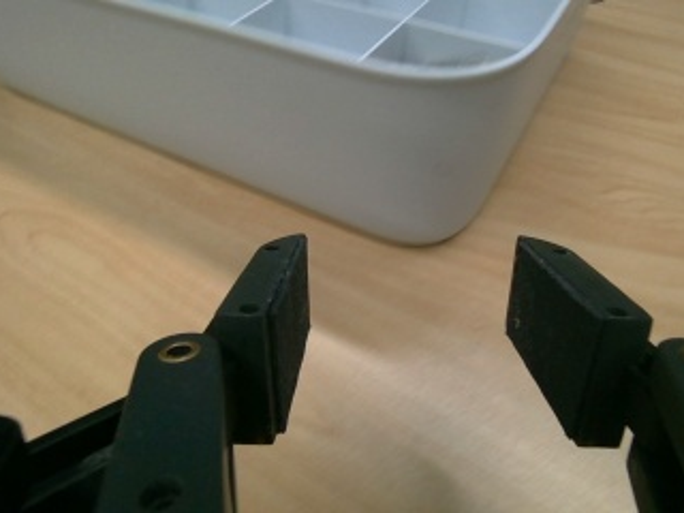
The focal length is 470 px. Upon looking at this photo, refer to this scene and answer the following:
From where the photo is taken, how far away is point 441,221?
169 millimetres

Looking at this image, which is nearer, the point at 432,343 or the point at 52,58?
the point at 432,343

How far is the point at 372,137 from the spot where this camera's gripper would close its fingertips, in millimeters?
56

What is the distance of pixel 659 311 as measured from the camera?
160 millimetres

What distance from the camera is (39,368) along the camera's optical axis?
15.8 cm

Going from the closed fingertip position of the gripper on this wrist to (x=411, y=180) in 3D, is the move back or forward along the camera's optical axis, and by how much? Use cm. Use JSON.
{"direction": "forward", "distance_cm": 3.9}

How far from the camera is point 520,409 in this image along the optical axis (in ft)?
0.46

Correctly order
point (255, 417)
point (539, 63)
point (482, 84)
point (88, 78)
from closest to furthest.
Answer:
point (255, 417) < point (482, 84) < point (539, 63) < point (88, 78)

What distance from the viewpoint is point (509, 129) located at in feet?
0.52

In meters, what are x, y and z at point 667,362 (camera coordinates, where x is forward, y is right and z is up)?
(0.064, 0.047, -0.015)

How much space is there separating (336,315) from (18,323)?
11.2cm

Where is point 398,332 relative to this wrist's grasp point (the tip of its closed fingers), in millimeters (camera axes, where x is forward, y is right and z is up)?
(48, 4, -18)

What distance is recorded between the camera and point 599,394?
0.07 m

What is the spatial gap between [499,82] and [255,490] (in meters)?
0.13

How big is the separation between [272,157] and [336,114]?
0.04m

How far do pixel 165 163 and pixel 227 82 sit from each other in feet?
0.25

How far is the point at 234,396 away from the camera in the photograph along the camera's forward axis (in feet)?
0.25

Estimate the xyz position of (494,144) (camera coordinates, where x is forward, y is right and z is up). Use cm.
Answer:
(15.3, 5.1, 3.8)

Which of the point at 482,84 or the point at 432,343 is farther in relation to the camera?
the point at 432,343

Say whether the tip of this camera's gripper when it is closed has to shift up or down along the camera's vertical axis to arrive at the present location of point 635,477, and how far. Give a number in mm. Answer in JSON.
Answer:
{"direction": "down", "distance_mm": 25}

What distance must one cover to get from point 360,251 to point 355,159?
42 mm

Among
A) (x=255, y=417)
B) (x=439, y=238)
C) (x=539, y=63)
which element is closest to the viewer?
(x=255, y=417)

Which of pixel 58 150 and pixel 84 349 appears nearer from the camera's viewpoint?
pixel 84 349

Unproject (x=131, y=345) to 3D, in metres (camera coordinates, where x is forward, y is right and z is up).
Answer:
(0.162, -0.071, -0.030)

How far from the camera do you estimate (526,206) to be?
196mm

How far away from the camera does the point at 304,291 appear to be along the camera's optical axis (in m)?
0.10

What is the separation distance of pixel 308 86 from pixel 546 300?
0.10 meters
